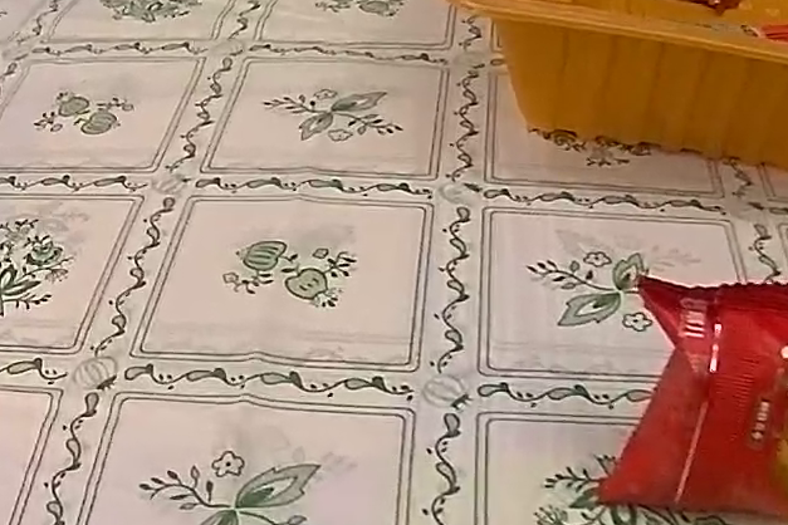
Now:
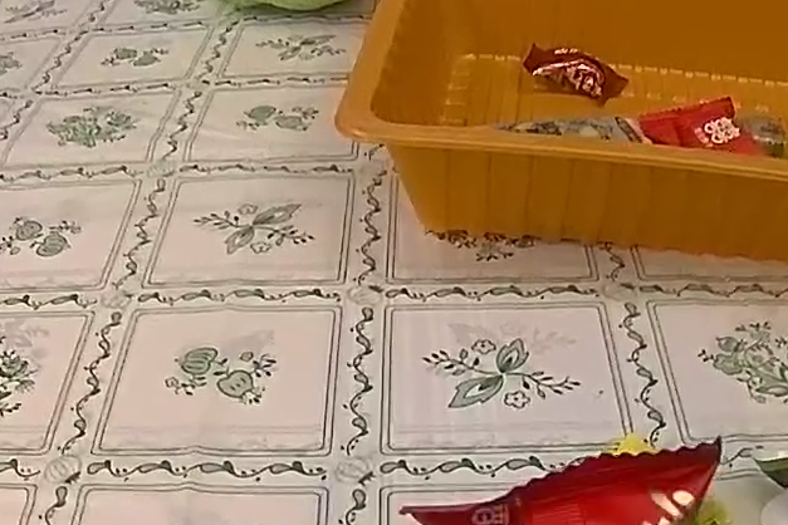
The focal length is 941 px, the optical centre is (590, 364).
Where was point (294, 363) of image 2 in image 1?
[377, 264]
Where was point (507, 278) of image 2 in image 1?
[621, 186]
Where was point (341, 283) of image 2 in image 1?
[432, 178]
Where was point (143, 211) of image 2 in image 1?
[206, 90]
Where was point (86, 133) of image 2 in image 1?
[145, 8]
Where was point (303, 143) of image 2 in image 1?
[390, 29]
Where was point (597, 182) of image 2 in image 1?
[734, 85]
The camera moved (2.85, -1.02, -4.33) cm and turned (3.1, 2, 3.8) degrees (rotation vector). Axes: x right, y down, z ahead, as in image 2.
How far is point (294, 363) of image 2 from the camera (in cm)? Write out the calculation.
Match in image 1: (377, 264)
Lens distortion: too large to triangulate
Depth ~ 32.1 cm
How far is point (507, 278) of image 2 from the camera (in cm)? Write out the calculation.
Match in image 1: (621, 186)
Lens distortion: small
Without the rotation = (621, 186) rotated by (-3.1, -2, -3.8) degrees = (578, 238)
Disparity in x = 578 - 507 = 71 px
Pixels from centre = 578 - 590 = -12 px
Depth = (focal length * move right - pixels from centre * move ahead) / disparity = (941 * 2.85 - (-12) * (-4.33)) / 71 = (2681.85 - 51.96) / 71 = 2629.89 / 71 = 37.0 cm
